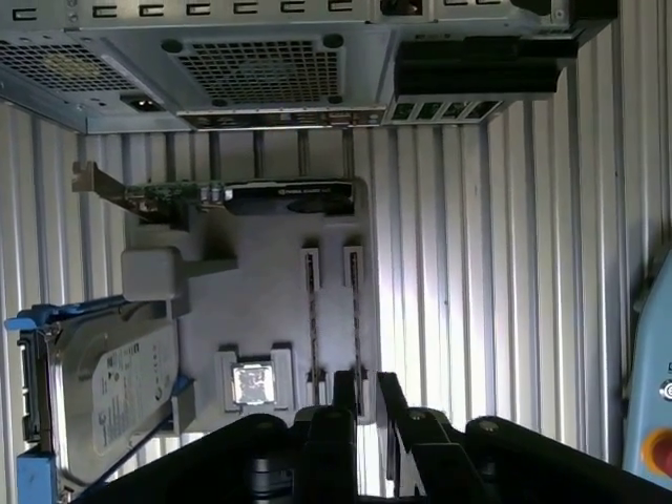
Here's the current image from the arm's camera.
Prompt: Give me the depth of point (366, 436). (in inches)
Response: Roughly 14.6in.

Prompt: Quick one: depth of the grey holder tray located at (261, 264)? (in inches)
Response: Roughly 14.1in.

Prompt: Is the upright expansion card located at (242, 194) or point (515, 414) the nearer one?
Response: The upright expansion card located at (242, 194).

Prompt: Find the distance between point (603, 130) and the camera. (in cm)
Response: Roughly 36.2cm.

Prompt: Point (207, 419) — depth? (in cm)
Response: Roughly 36.3cm.

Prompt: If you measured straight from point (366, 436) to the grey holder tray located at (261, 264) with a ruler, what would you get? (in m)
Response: Roughly 0.180m.

